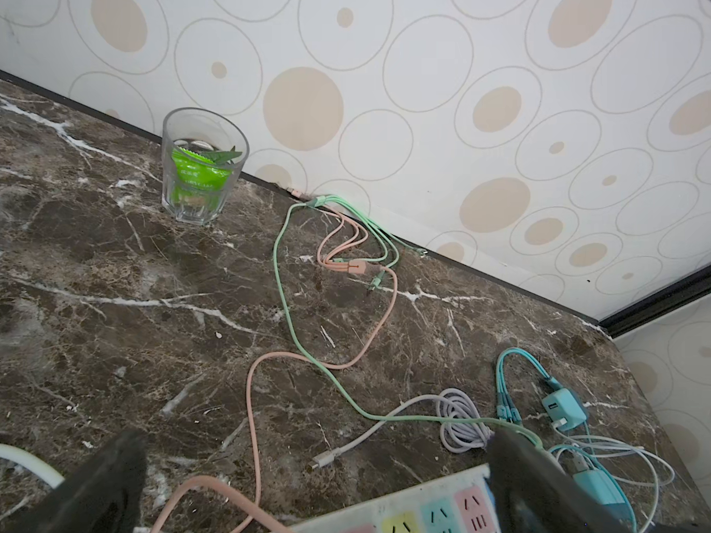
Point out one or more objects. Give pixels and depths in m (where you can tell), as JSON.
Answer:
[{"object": "pink cable", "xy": [249, 404]}, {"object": "green packet", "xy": [201, 167], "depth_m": 0.318}]

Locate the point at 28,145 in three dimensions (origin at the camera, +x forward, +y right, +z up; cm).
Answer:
(31.3, -33.3, 11.5)

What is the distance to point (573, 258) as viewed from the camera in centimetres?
68.0

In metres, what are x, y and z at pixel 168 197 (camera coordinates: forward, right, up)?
(0.344, -0.198, 0.069)

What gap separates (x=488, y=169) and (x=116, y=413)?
20.71 inches

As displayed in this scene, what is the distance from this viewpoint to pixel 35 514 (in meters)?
0.061

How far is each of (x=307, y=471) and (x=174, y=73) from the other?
0.431 metres

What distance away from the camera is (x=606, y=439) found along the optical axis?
0.538m

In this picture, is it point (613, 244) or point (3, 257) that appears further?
point (613, 244)

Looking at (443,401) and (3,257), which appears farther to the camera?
(443,401)

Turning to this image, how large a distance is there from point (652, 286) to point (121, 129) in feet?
3.094

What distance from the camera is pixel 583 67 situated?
43.5 cm

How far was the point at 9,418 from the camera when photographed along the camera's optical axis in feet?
0.680

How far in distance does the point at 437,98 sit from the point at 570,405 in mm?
415

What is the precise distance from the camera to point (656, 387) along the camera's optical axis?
73.9 cm

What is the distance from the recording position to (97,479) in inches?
2.77

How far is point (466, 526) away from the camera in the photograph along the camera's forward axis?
0.319 meters

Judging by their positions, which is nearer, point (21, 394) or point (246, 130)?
point (21, 394)
